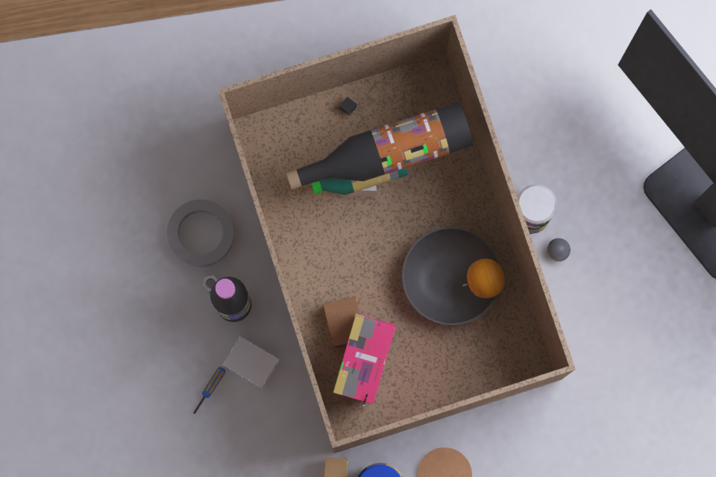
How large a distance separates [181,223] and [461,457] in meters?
0.613

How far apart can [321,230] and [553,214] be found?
39.9 centimetres

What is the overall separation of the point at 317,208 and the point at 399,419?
38.3 cm

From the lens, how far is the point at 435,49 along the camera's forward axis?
3.451 m

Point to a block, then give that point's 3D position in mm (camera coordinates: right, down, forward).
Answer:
(347, 106), at (-17, -224, 3462)

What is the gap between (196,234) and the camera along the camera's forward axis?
345.6 cm

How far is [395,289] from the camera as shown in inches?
135.40

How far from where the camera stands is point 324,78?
133.70 inches

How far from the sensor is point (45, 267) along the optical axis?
3.447 m

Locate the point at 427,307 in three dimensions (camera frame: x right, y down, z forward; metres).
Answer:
(0.117, 0.115, 3.419)

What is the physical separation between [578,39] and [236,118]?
60.1 centimetres

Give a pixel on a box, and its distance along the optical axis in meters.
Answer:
[341,320], 3.399 meters

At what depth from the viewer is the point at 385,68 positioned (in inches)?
136.79

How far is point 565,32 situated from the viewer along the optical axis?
11.502 feet

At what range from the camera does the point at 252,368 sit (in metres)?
3.403

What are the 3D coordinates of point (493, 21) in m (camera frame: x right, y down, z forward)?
(0.232, -0.372, 3.508)
